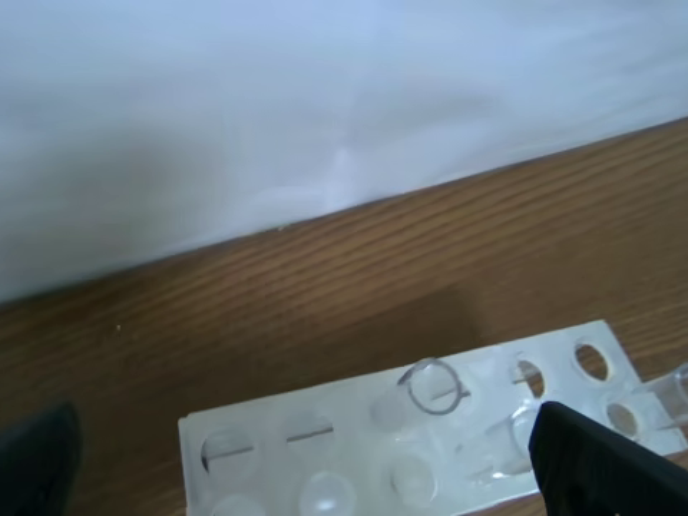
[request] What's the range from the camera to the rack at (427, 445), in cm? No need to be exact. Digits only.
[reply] 17
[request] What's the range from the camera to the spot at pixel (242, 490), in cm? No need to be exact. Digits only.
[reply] 15
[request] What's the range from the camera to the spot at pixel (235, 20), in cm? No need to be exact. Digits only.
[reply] 18
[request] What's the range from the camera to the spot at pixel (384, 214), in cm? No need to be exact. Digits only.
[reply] 33
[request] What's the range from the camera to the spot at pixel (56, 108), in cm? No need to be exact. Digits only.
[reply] 18
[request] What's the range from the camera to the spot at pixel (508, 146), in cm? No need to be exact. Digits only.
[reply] 35
